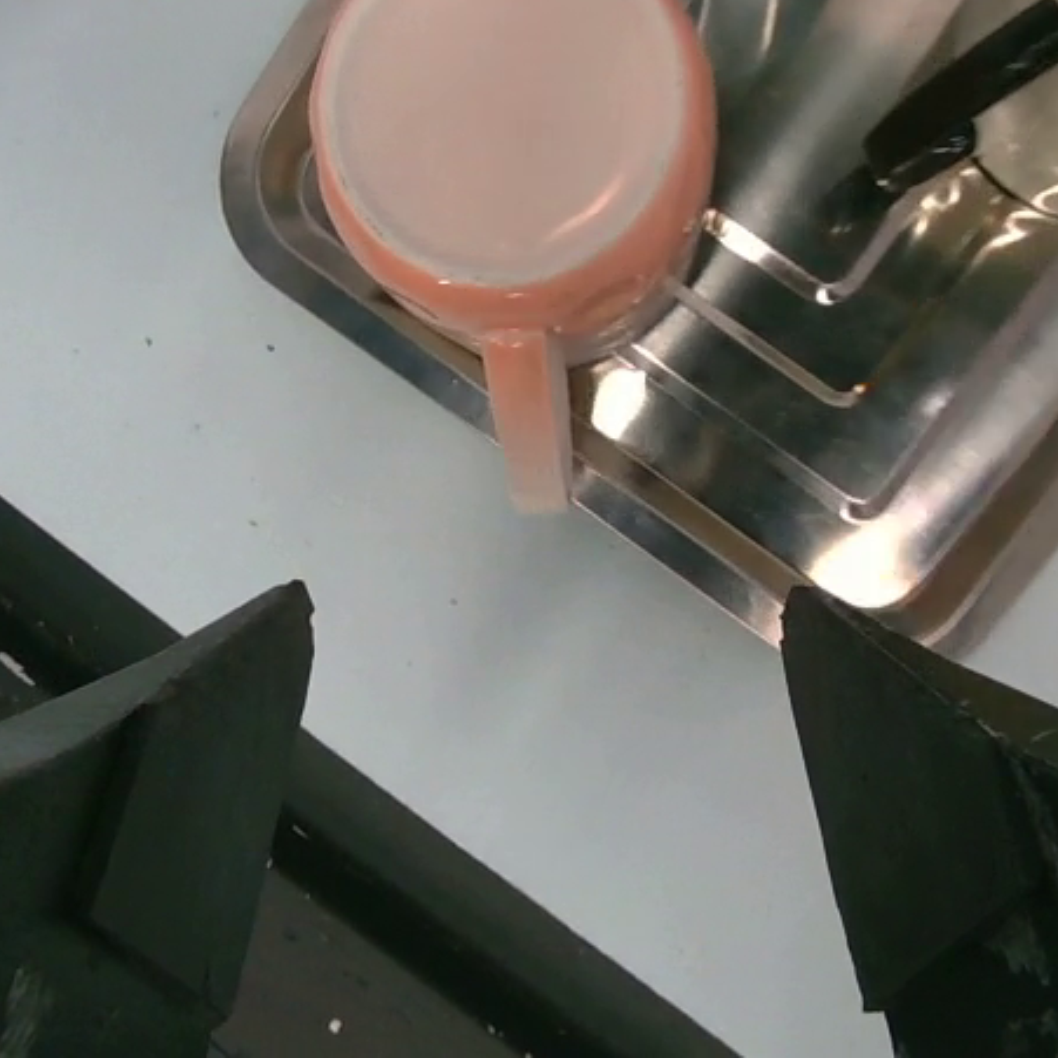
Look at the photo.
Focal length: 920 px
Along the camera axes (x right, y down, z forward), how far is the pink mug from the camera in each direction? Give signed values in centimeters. (-0.8, -7.6, 17.7)
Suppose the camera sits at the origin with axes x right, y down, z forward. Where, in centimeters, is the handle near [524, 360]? (-0.6, -3.0, 19.3)
